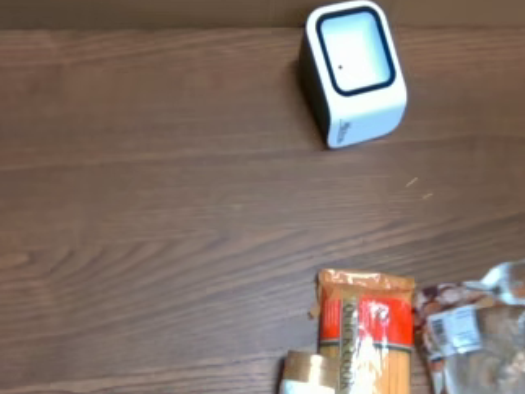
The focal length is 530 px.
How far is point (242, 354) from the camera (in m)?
0.497
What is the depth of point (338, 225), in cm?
55.5
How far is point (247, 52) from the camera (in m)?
0.603
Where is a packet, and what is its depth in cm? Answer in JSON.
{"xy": [499, 365], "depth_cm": 53.2}
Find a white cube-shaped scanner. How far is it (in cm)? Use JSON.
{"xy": [351, 80], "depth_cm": 53.0}
